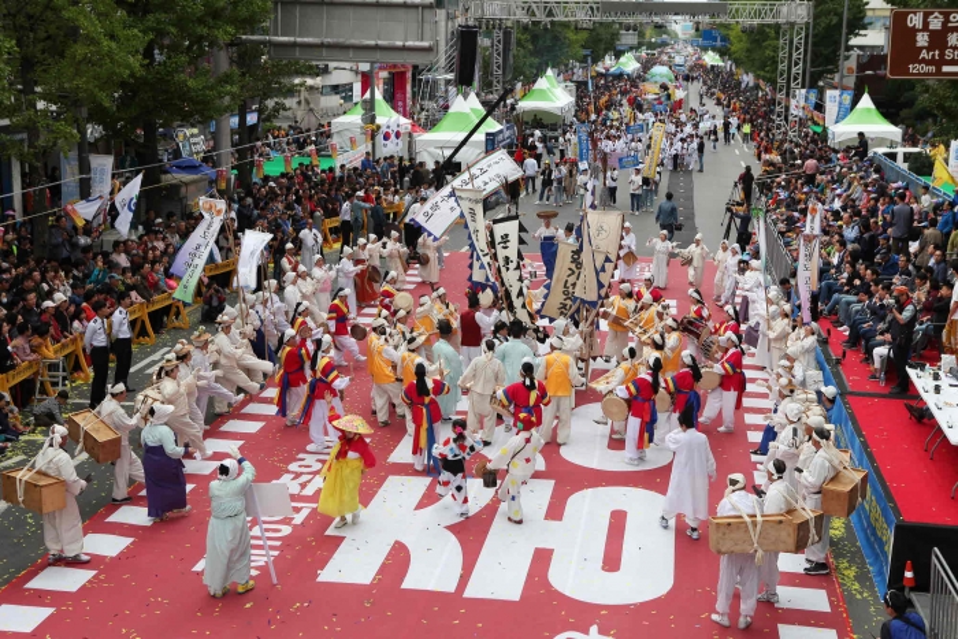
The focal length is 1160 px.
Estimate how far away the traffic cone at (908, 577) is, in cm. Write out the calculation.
Endpoints: (908, 560), (908, 595)
Physical size ~ 31.3 cm
Size in pixels = 595 - 560 = 35 px
Depth = focal length * physical size / size in pixels = 1160 * 31.3 / 35 = 1037.4 cm
